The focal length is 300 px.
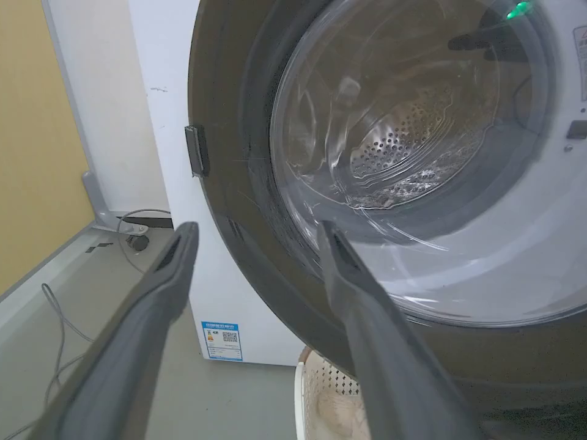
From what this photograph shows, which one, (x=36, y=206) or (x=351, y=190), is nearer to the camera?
(x=351, y=190)

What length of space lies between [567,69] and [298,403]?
493 millimetres

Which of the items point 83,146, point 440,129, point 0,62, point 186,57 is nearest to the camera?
point 186,57

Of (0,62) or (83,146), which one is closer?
(0,62)

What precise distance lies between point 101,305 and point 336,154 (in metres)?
0.733

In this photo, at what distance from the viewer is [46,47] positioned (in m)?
0.717

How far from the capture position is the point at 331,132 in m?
0.395

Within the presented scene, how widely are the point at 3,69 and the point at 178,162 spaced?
0.648 metres

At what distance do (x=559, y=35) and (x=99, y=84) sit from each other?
3.328 ft

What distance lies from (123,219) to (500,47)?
111.3 centimetres

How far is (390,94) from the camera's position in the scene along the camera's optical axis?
0.378 metres

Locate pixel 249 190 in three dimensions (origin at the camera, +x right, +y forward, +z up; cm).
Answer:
(-5.5, 36.5, 3.6)

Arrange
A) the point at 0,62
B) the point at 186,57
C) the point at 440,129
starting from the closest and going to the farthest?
the point at 186,57, the point at 440,129, the point at 0,62

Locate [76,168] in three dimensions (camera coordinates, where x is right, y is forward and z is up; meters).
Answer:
(-0.689, 0.880, 0.162)

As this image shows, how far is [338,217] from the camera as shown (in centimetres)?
43.7

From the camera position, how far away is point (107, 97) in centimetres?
84.1

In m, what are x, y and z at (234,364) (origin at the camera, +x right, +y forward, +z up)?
(-0.123, 0.620, -0.302)

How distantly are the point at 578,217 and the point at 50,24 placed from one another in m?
1.202

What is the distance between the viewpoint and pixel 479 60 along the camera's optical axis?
13.58 inches

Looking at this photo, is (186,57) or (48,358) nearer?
(186,57)

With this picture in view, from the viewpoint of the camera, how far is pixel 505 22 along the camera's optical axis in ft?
0.992

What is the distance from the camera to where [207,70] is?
0.293 metres

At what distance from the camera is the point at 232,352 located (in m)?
0.575
